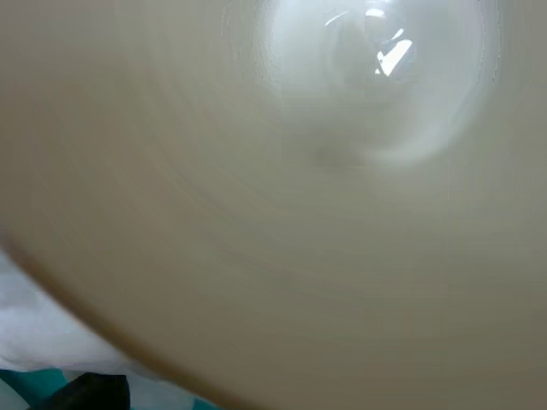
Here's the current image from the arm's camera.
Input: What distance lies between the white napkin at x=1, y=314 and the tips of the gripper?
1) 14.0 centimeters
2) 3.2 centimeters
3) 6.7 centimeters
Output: 3
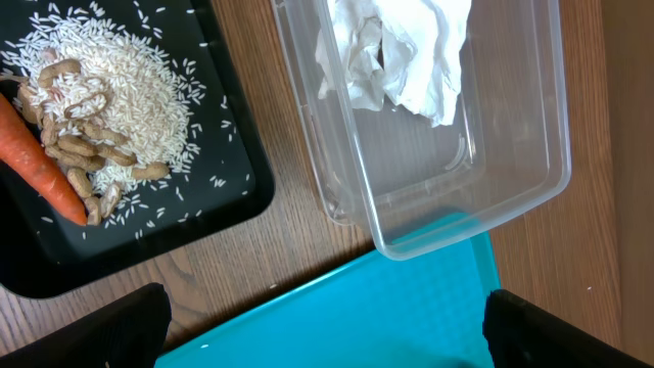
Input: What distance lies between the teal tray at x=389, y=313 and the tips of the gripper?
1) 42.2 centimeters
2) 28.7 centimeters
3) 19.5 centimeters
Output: 2
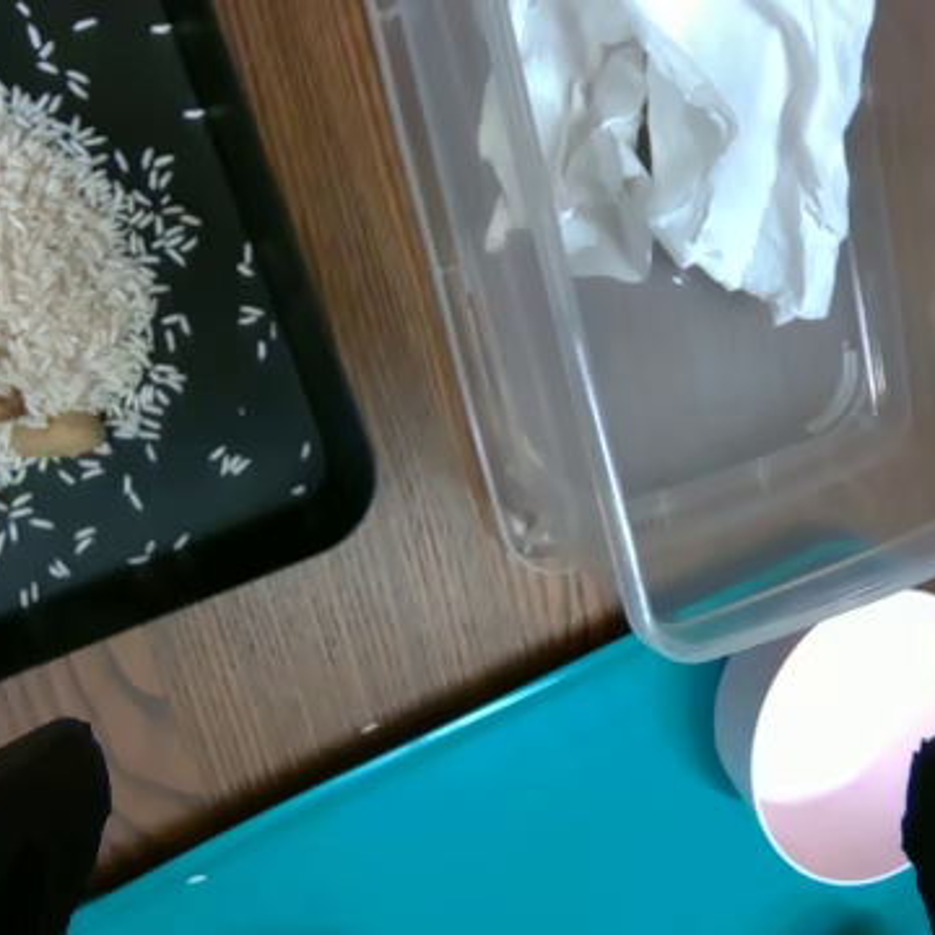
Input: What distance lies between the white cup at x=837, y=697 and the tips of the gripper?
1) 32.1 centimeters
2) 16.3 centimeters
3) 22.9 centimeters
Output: 1
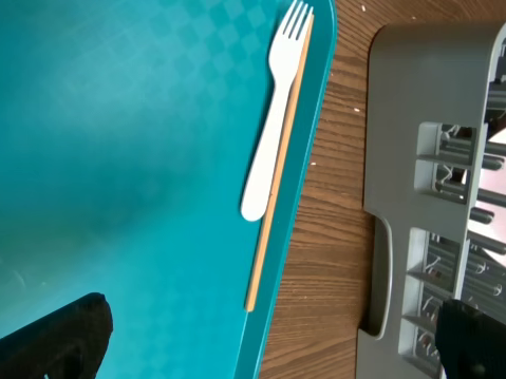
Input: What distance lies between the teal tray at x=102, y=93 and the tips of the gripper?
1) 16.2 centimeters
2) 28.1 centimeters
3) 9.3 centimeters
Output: 1
